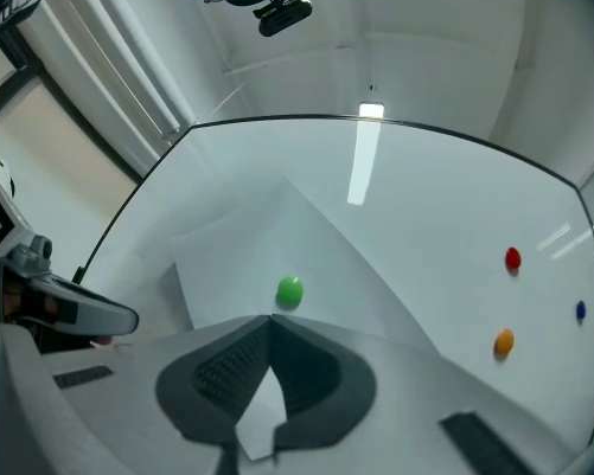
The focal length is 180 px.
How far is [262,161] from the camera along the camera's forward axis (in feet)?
1.043

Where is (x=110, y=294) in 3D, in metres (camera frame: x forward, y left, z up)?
(0.236, 0.361, -0.122)

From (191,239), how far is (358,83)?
219.5cm

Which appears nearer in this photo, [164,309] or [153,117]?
[164,309]

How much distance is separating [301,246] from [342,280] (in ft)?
0.206

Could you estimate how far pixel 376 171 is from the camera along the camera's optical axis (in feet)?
0.878

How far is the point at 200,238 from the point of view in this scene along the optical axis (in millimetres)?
258

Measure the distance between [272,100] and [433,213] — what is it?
2412 mm

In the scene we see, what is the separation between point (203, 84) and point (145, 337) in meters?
2.184

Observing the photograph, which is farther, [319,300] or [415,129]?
[415,129]

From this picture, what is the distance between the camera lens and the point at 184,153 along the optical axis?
1.326ft

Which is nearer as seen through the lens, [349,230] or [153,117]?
[349,230]

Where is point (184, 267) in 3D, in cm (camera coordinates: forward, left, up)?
(23.7, 16.9, -4.7)

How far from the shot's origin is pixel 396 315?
175mm

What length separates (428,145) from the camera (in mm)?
279

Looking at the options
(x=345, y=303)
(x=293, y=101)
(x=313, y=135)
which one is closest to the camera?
(x=345, y=303)

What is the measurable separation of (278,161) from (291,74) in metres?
2.060

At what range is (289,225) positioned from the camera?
241 millimetres

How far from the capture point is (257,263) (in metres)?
0.224

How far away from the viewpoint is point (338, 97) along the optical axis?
169.6 centimetres

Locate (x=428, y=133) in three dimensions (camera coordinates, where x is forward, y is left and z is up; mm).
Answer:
(293, -273, 203)

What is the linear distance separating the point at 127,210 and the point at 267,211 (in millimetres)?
413

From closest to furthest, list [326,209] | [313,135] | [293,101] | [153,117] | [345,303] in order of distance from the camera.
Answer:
1. [345,303]
2. [326,209]
3. [313,135]
4. [153,117]
5. [293,101]
